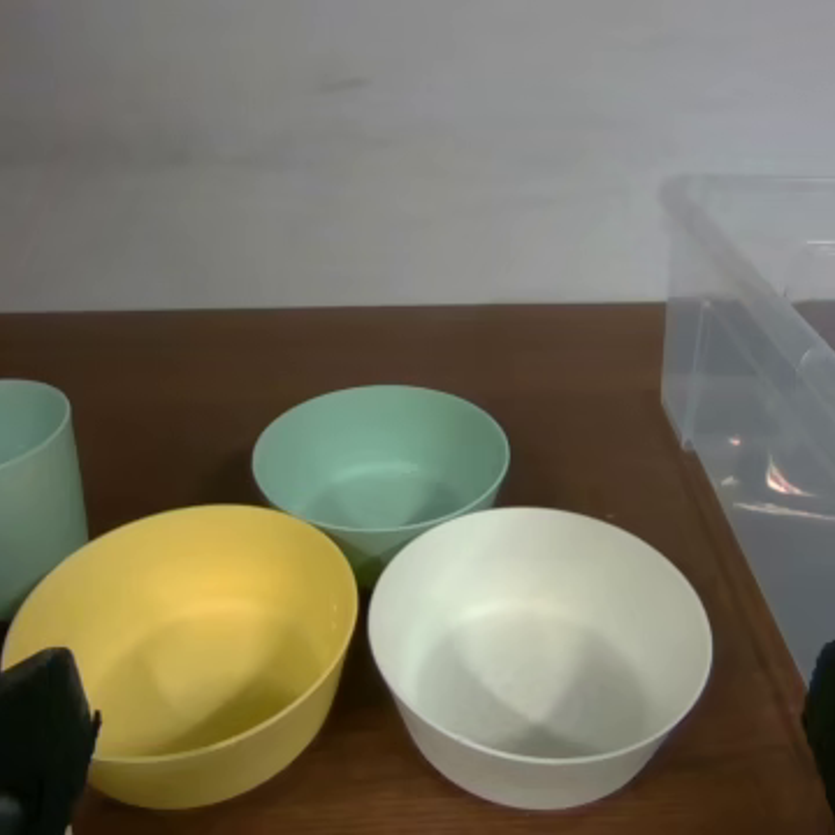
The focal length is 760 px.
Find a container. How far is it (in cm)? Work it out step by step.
Position in the image: (539, 634)
Edges: (434, 767), (624, 533)
Size in pixels = sqrt((624 - 434)^2 + (767 - 533)^2) = 301 px
Physical size: about 11.6 cm
Depth = focal length * physical size / size in pixels = 760 * 11.6 / 301 = 29.3 cm
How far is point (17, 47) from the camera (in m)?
0.51
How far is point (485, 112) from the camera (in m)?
0.55
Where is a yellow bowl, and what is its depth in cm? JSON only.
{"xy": [200, 604], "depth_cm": 32.2}
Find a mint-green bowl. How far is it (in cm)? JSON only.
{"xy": [386, 455], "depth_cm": 41.6}
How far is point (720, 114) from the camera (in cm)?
56.0
